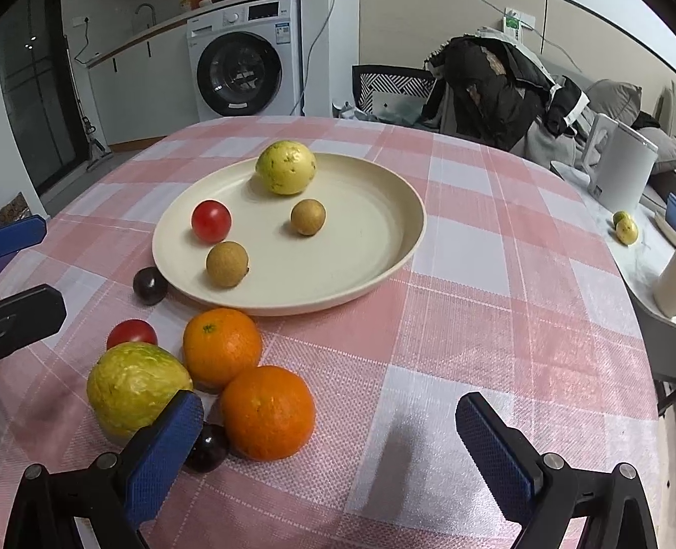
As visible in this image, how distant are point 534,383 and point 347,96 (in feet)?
6.685

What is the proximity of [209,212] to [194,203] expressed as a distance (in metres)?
0.056

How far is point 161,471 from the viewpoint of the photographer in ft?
0.206

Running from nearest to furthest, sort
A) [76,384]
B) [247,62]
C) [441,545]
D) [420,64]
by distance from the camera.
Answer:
[441,545]
[76,384]
[247,62]
[420,64]

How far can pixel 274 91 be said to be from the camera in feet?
4.954

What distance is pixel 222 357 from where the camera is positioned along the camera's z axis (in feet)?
0.385

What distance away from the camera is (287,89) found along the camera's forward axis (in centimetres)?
156.0

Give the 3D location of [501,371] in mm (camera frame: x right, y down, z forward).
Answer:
(89, 50, 142)

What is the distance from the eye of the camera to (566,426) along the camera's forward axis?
115mm

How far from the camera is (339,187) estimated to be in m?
0.265

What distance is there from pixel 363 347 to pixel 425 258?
0.085 metres

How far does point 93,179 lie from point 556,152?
283.7cm

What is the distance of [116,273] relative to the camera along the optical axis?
0.200 meters

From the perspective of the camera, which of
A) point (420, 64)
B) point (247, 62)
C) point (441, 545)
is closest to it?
point (441, 545)

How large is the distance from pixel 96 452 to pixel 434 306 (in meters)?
0.210

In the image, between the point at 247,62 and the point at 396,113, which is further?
the point at 396,113

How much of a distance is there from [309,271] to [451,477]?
0.141 metres

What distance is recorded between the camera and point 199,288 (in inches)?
6.94

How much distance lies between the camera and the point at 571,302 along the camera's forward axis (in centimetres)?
17.8

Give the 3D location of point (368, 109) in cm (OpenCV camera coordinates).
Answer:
(19.5, -105.9, 175.8)

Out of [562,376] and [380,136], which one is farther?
[380,136]

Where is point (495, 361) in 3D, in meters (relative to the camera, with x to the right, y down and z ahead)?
(0.086, 0.045, 0.147)

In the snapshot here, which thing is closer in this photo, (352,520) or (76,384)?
(352,520)
